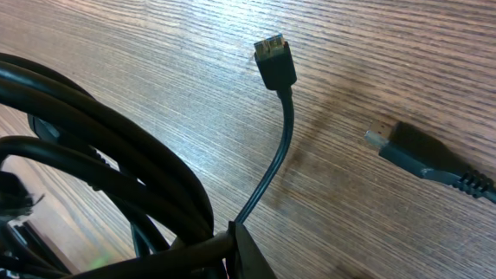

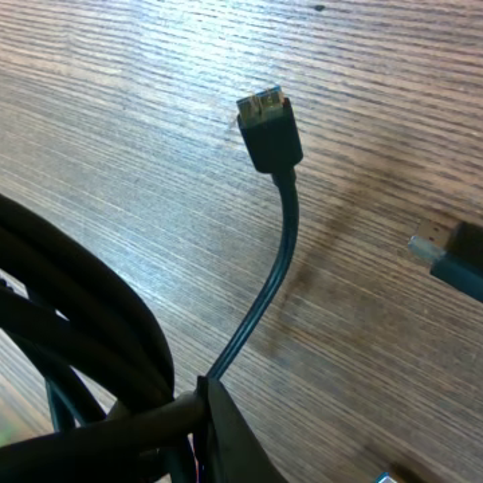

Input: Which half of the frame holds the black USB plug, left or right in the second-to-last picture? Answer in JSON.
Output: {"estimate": "right"}
